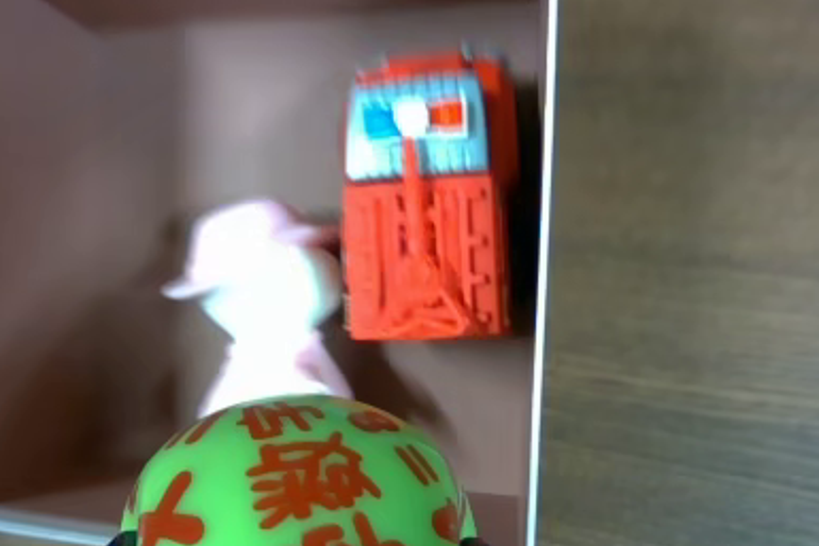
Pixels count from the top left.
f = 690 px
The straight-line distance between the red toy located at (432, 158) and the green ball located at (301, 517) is 14.0 cm.
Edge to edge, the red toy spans 4.6 cm.
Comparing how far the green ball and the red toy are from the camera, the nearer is the green ball.
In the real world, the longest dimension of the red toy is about 8.4 cm.
